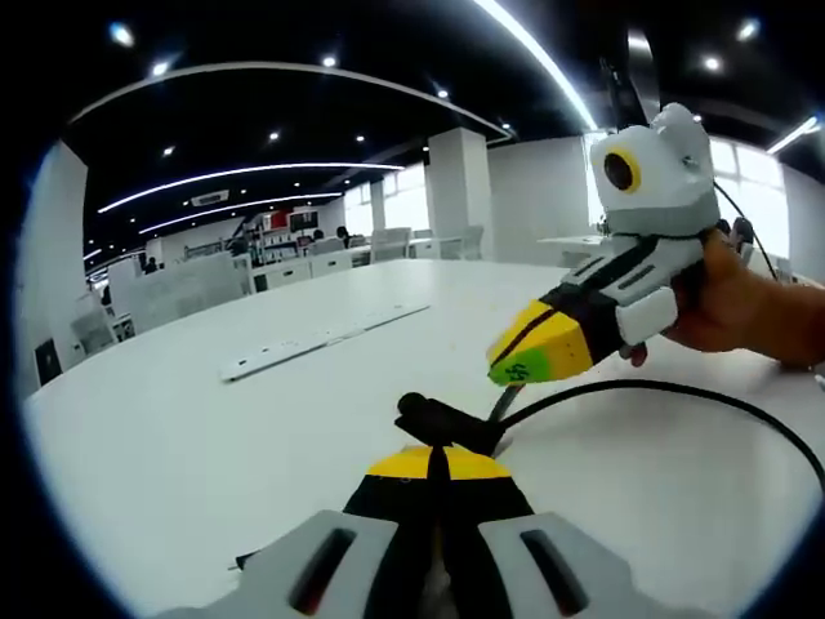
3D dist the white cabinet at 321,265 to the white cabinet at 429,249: 129 cm
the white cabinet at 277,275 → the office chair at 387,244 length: 104 cm
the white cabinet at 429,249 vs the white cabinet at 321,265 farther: the white cabinet at 429,249
